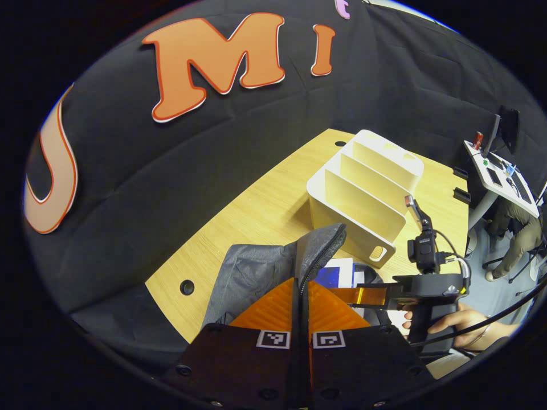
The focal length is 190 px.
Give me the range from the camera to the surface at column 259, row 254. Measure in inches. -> 17.7 inches
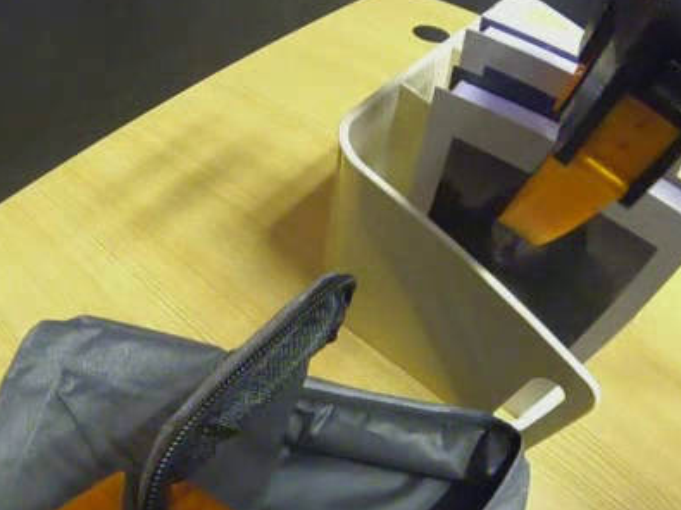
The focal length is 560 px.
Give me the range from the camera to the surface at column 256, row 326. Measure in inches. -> 18.1 inches
